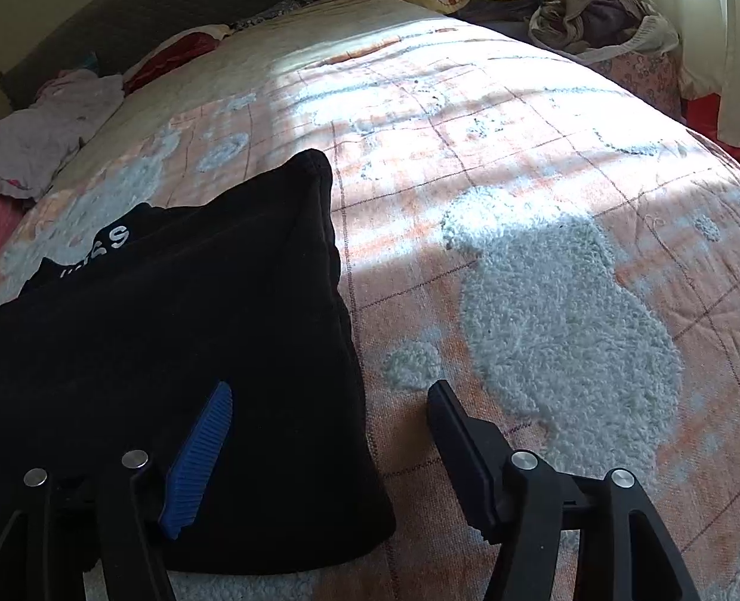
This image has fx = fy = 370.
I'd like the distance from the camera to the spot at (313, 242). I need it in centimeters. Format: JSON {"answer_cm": 16.3}
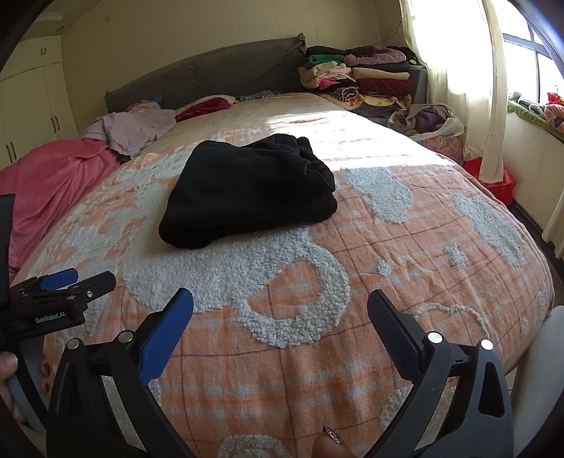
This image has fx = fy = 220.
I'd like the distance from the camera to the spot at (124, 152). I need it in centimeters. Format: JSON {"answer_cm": 70.5}
